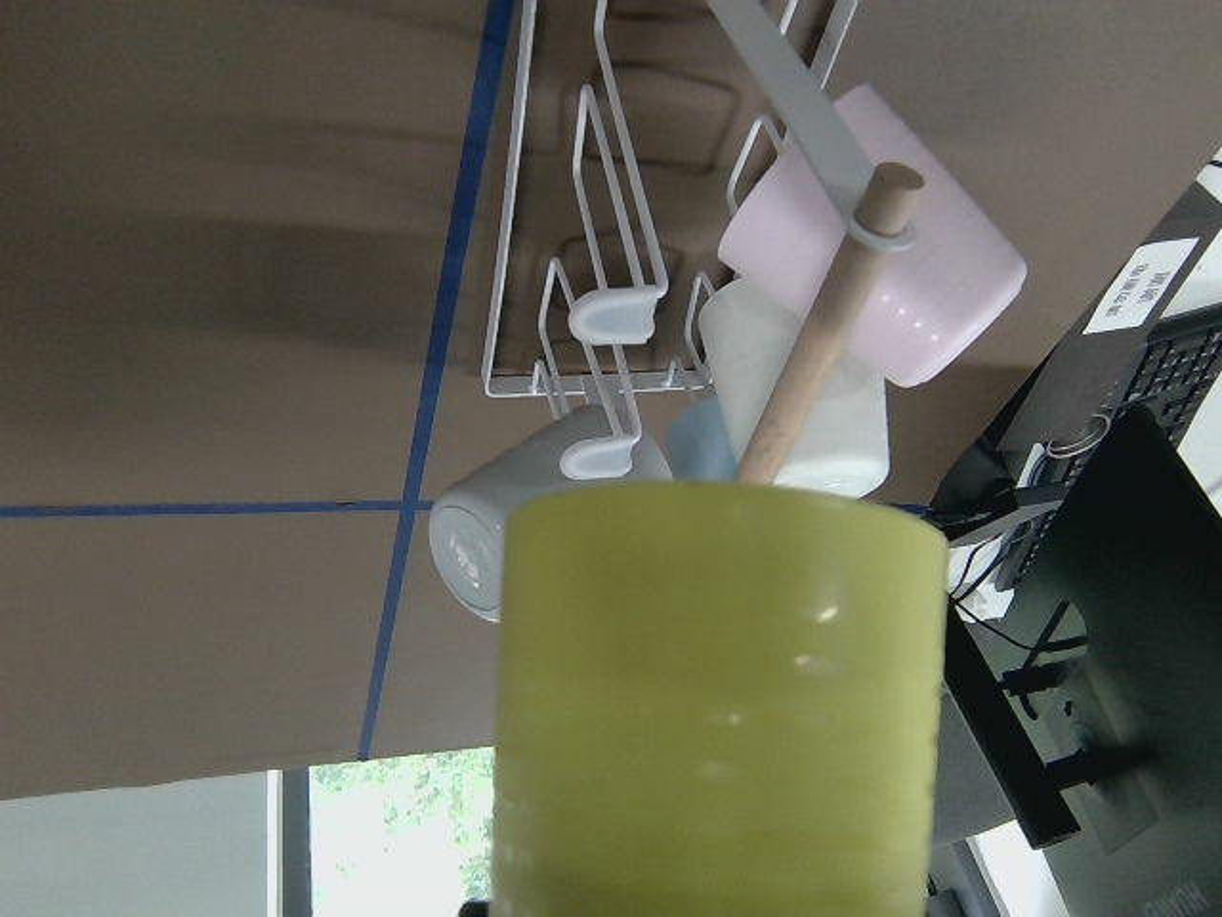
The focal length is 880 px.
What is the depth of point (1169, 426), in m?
0.879
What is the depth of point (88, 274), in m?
0.380
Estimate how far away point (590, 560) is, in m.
0.109
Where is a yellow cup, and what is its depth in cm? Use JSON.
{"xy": [722, 648], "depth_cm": 10.1}
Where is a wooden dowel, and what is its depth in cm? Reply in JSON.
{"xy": [892, 191], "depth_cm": 22.2}
